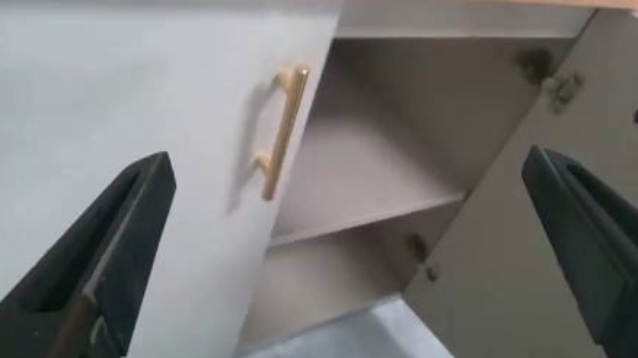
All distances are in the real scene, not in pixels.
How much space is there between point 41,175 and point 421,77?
2.107 ft

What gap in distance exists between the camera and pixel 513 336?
77.2cm

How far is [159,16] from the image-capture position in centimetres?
30.1

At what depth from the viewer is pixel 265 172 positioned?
455mm

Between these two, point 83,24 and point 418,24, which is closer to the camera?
point 83,24

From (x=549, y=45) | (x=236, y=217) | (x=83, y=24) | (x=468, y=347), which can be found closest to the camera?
(x=83, y=24)

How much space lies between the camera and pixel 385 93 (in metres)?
0.92

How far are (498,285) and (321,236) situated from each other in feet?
1.19

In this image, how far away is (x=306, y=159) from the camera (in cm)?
74.1

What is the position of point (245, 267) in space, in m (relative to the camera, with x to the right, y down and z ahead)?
(-0.091, 0.108, 0.586)

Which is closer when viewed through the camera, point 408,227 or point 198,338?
point 198,338

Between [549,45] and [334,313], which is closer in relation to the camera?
[549,45]

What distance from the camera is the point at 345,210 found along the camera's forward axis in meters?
0.69

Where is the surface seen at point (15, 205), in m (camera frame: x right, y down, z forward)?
(-0.228, 0.020, 0.353)

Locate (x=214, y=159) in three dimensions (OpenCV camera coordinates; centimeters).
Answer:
(-9.3, -1.8, 42.5)

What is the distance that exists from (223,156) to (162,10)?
0.16m

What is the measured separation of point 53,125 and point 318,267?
2.206 feet

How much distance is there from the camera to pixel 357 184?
0.73 metres

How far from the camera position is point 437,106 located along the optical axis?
0.82 m

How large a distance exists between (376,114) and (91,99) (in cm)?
62.3

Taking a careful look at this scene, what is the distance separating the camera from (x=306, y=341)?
951mm

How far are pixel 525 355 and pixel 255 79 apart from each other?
0.65 metres

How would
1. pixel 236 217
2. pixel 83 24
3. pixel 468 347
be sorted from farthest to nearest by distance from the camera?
pixel 468 347, pixel 236 217, pixel 83 24
